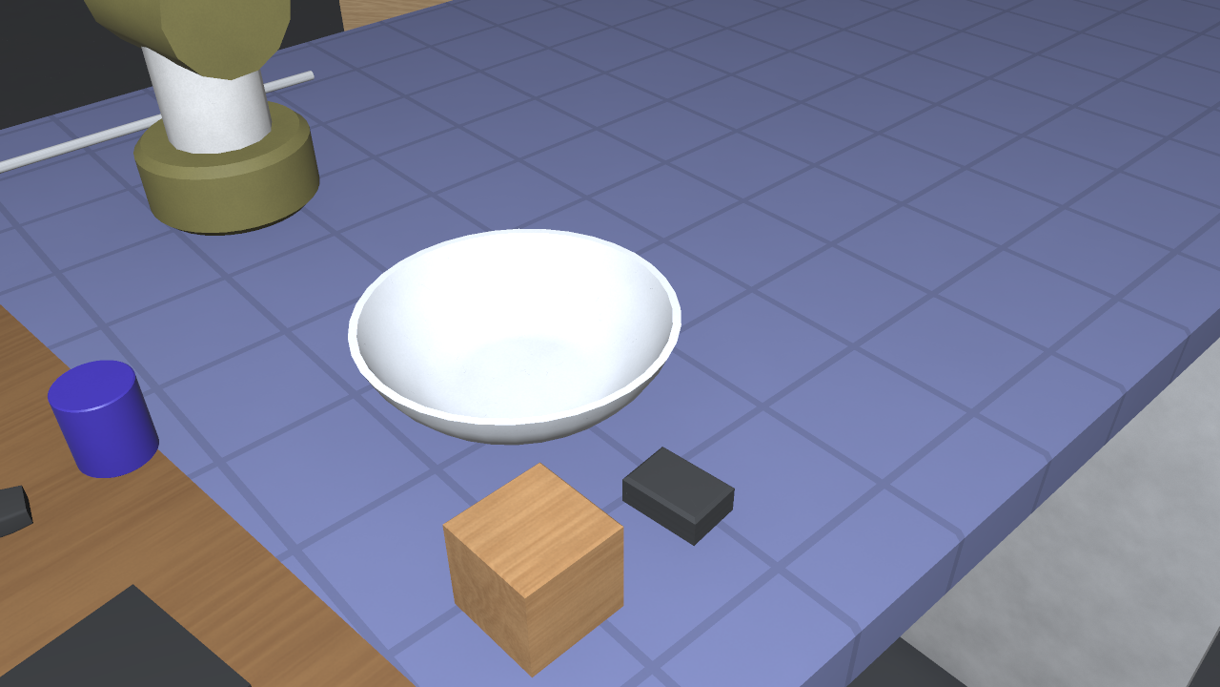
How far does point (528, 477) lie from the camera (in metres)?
0.300

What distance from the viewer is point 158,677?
0.913ft

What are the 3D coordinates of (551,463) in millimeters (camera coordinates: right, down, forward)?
(-20, 41, 355)

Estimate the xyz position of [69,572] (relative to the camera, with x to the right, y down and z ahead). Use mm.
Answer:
(-166, 70, 318)

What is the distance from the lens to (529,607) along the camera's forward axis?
269mm

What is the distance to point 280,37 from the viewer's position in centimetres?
45.0

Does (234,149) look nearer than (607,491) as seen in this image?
No

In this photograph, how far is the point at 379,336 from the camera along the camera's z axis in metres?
0.376

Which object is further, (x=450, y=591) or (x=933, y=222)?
(x=933, y=222)

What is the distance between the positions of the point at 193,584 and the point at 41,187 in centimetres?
29.4

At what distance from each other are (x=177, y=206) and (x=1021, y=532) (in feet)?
3.289

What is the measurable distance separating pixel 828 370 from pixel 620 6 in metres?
0.405

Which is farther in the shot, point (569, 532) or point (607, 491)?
point (607, 491)

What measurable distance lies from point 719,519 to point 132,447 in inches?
7.76

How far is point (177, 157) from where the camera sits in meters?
0.461

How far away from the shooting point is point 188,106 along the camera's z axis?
451 millimetres

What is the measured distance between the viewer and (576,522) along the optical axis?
0.286m
